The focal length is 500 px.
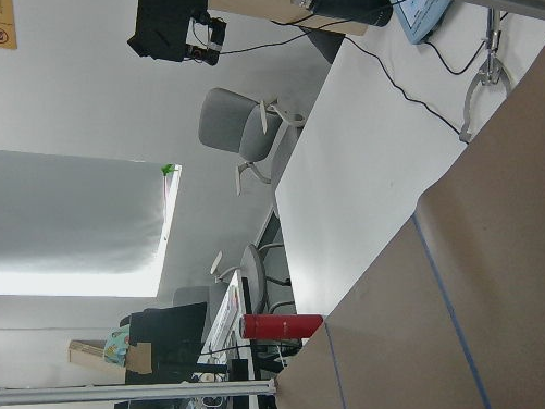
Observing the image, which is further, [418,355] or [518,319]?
[418,355]

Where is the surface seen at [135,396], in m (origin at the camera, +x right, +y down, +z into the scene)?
(-0.347, 0.486, 1.267)

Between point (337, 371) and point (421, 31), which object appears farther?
point (337, 371)

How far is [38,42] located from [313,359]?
222.6 centimetres

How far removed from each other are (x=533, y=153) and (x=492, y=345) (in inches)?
9.64

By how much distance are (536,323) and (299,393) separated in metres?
0.771

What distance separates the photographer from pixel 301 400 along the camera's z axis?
1.226 meters

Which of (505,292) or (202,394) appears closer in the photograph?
(505,292)

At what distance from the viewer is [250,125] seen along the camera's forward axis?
267.2cm

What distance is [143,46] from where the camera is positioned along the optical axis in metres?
1.187

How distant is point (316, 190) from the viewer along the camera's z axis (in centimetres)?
148.2

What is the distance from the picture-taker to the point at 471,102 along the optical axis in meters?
0.858

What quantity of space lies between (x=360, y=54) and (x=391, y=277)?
0.638m

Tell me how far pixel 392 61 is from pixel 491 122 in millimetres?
497

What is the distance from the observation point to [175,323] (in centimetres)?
212.5

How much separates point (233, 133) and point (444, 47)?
1905 millimetres

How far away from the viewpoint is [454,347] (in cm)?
71.2

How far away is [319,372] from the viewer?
1139mm

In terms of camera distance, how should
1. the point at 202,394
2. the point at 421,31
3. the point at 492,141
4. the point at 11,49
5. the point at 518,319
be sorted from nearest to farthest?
1. the point at 518,319
2. the point at 492,141
3. the point at 421,31
4. the point at 202,394
5. the point at 11,49

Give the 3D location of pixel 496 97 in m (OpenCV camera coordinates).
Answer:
(0.356, -0.171, 0.805)

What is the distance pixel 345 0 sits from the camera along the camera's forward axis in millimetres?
1096

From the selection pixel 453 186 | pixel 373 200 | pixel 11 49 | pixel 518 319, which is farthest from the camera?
pixel 11 49

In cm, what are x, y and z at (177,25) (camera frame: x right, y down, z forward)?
(-21.7, -41.0, 114.8)
